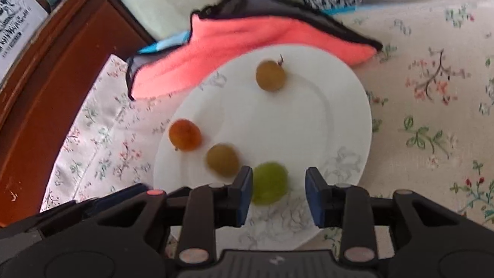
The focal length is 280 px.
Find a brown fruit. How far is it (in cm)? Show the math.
Position in the image: (222, 160)
Edge pixels: (213, 171), (234, 150)
Size in the image = √((234 - 213)² + (171 - 150)²) = 30 px
True size ≈ 2.5 cm
Distance = focal length · true size / size in the image = 280 · 2.5 / 30 = 23.3 cm
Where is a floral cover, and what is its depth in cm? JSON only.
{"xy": [465, 126], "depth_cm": 17.0}
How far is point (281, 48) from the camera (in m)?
0.273
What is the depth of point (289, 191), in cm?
19.7
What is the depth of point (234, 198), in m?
0.098
